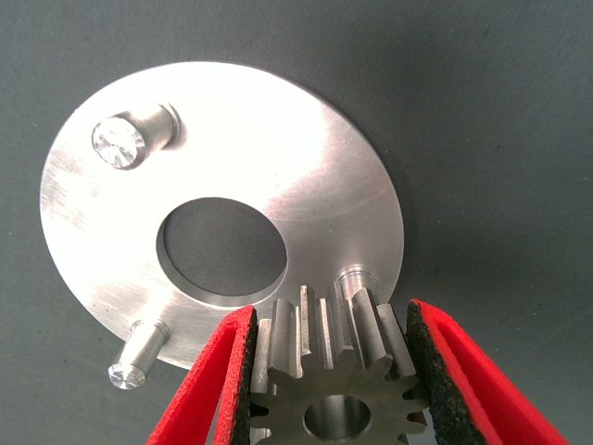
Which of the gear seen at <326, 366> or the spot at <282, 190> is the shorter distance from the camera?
gear seen at <326, 366>
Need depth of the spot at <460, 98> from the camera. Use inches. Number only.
4.4
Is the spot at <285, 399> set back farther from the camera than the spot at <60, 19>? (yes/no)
No
